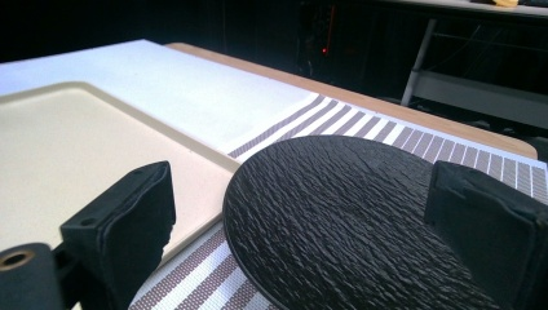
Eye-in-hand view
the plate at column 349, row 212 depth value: 23 cm.
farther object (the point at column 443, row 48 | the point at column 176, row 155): The point at column 443, row 48.
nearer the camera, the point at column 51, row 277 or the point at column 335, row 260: The point at column 51, row 277.
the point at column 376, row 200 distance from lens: 25 cm.
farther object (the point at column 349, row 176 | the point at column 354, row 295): The point at column 349, row 176.
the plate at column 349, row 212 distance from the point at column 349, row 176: 5 cm.
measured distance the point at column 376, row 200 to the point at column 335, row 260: 8 cm.
